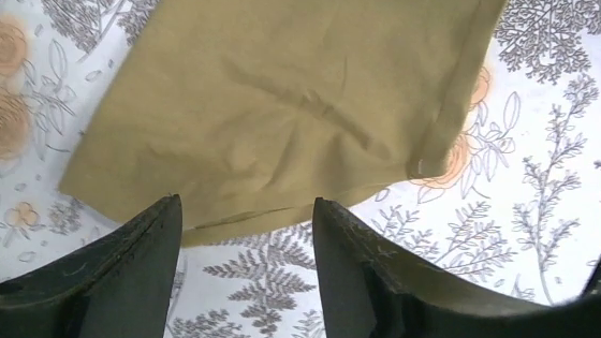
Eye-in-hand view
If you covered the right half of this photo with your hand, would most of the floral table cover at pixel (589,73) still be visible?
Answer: no
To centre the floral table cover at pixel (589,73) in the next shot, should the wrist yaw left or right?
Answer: right
